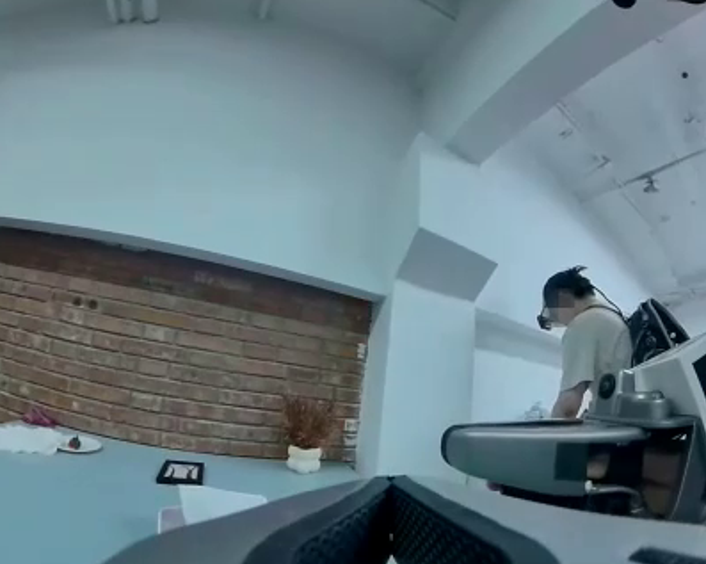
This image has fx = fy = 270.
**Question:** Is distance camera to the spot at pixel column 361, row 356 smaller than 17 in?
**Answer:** no

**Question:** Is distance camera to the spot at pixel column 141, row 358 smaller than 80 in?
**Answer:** yes

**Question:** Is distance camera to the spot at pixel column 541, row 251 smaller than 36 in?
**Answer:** no

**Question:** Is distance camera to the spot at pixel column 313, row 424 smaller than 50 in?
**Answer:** yes

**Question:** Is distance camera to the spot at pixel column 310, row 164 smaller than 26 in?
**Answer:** no

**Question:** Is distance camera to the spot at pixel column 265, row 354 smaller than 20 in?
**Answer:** no

